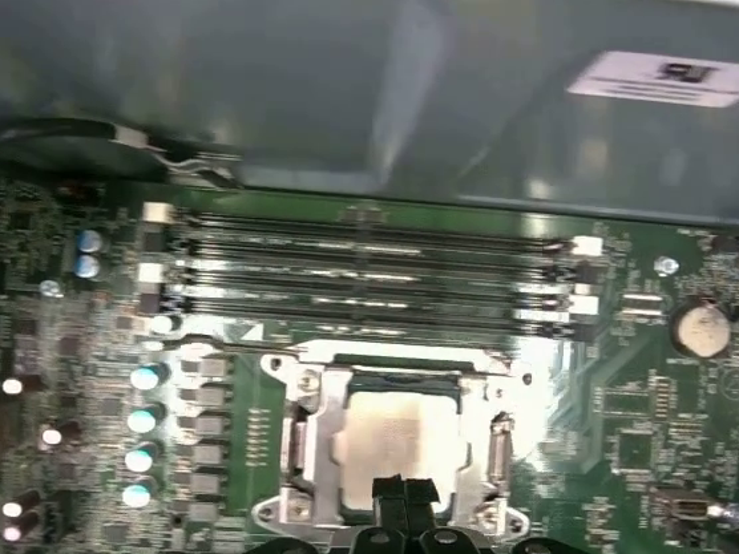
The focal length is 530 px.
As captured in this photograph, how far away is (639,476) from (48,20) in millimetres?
231

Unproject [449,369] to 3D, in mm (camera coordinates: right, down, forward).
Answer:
(30, 35, 194)

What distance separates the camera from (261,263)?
19.5 cm

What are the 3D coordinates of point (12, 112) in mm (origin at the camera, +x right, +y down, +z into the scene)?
(-90, -42, 134)

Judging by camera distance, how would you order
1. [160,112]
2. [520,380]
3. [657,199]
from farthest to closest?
[520,380] → [657,199] → [160,112]

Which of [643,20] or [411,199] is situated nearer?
[643,20]

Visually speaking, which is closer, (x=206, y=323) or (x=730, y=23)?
(x=730, y=23)

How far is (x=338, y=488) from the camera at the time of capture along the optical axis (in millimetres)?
188

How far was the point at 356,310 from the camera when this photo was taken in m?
0.20

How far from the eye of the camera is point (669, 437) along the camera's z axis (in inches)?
7.98

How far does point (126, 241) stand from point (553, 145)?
151mm

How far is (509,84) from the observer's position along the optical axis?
98mm

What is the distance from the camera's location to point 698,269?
0.675 feet

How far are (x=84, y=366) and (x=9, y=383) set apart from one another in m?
0.02

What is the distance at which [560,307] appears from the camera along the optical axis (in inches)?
7.61

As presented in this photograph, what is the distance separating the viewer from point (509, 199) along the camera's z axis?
0.636 feet

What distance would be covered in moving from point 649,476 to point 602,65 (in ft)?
0.58

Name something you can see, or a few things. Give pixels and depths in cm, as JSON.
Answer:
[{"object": "cpu", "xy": [399, 428], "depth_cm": 18.9}, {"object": "case wall", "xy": [344, 81], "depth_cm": 10.7}, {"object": "green motherboard", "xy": [638, 425], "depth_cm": 20.2}]
